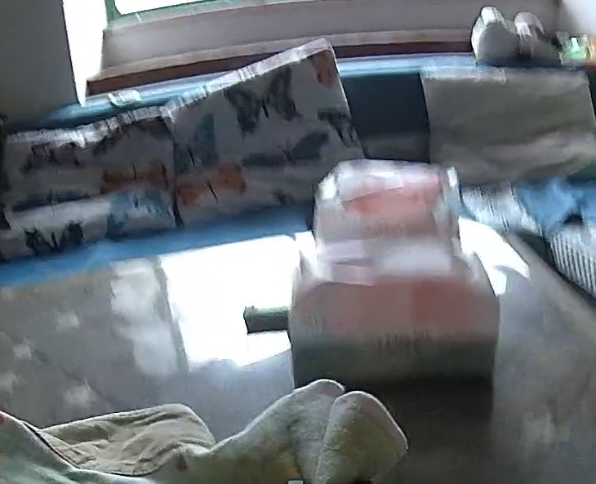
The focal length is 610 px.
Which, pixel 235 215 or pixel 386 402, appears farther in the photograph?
pixel 235 215

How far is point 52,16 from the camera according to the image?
6.259 ft

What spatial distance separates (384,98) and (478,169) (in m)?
0.39

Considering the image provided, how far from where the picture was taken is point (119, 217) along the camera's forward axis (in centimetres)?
169.4

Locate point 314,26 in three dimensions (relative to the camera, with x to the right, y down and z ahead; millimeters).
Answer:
(64, -946, 2531)

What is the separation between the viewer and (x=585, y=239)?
127.6 cm

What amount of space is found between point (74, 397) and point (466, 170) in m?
1.62

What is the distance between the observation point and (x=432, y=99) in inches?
75.04

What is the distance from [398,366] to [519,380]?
72mm

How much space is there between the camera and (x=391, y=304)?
0.33 metres

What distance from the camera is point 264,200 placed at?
1.78 metres

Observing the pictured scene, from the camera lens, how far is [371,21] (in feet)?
8.33

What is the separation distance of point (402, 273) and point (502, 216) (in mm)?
1274

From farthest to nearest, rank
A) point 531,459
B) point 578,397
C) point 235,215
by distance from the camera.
point 235,215
point 578,397
point 531,459

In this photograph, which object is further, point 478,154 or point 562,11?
point 562,11

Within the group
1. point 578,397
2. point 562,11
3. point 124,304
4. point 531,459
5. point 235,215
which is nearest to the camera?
point 531,459

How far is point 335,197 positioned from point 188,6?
2366mm

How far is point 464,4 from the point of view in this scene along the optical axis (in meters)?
2.55

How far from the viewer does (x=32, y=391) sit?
37.6cm

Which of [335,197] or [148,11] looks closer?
[335,197]

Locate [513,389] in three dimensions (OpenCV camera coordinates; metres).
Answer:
(0.122, 0.081, 0.319)

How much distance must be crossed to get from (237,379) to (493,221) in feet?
4.11

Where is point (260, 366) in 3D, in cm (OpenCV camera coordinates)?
(-2.3, 7.7, 37.3)
